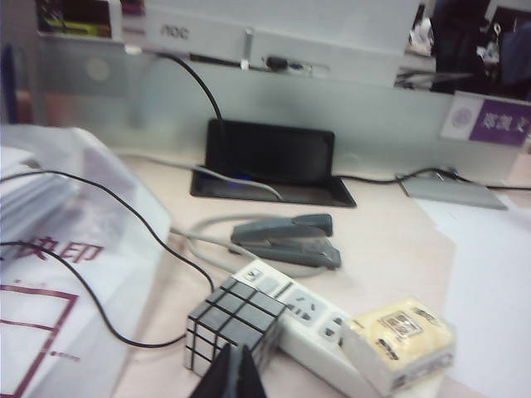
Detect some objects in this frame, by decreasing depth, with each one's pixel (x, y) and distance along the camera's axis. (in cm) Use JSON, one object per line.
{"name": "purple white name card", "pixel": [471, 117], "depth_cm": 69.4}
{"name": "white paper", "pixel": [489, 300], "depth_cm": 44.1}
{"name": "gray stapler", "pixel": [302, 240], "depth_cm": 44.1}
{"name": "white power strip", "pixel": [310, 334], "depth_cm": 31.3}
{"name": "white plastic bag", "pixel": [56, 342], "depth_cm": 28.2}
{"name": "yellow white box", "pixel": [399, 344], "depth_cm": 27.6}

